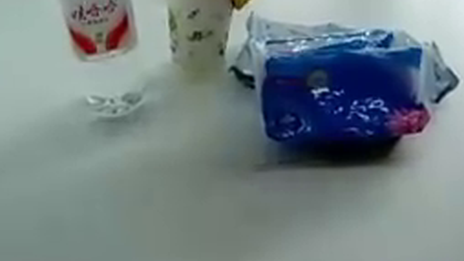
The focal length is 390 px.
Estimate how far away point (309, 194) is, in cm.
24.5
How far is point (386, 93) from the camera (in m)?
0.268
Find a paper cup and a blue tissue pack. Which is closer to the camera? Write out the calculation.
Paper cup: at (196, 8), depth ≈ 32.4 cm
Blue tissue pack: at (335, 83), depth ≈ 27.9 cm
Compare the depths: 27.9 < 32.4
Answer: blue tissue pack
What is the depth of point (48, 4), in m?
0.594
